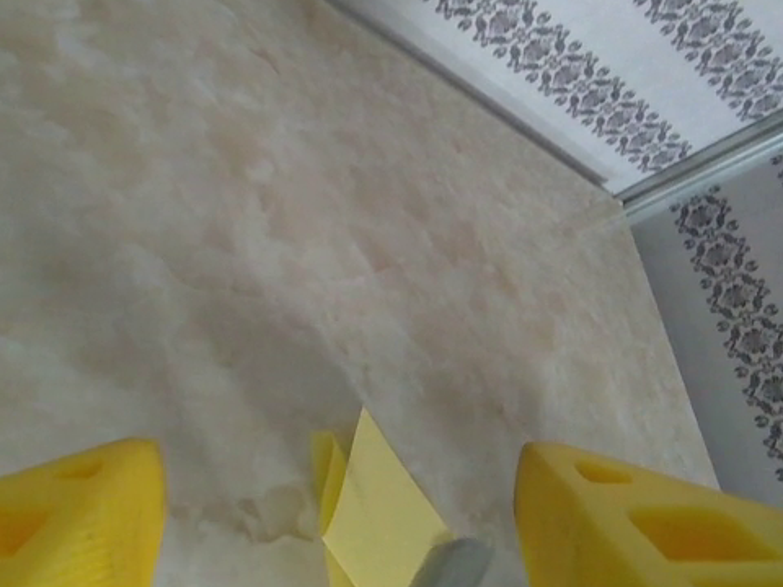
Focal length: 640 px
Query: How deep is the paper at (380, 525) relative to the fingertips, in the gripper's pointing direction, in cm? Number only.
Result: 17.6
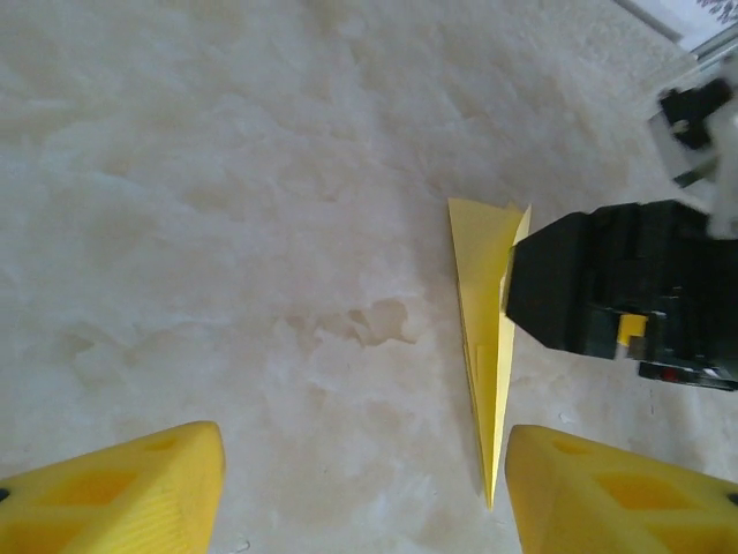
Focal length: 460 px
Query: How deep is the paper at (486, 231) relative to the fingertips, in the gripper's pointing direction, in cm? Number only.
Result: 23.7
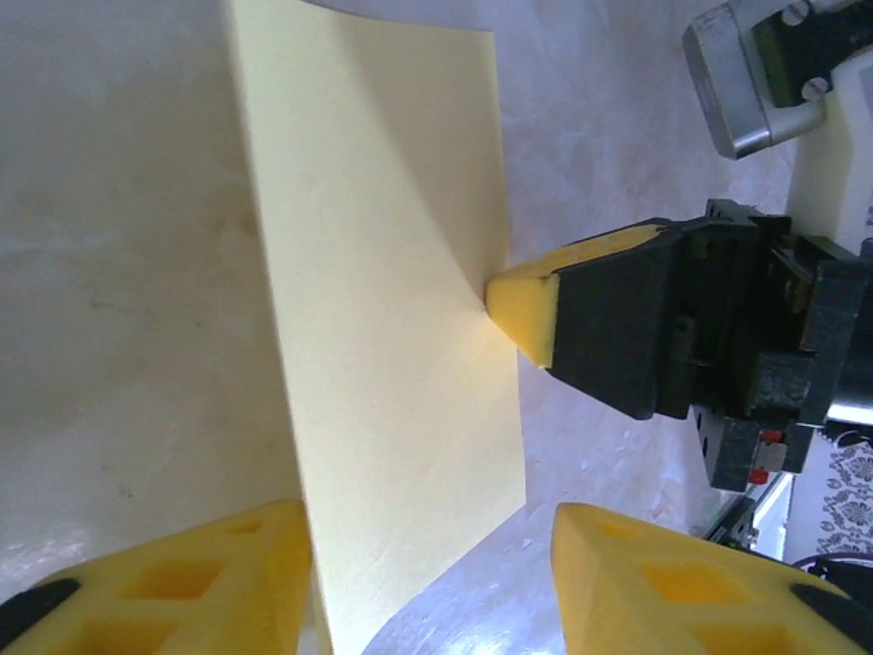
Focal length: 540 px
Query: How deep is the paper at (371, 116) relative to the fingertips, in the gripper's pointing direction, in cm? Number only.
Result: 9.9
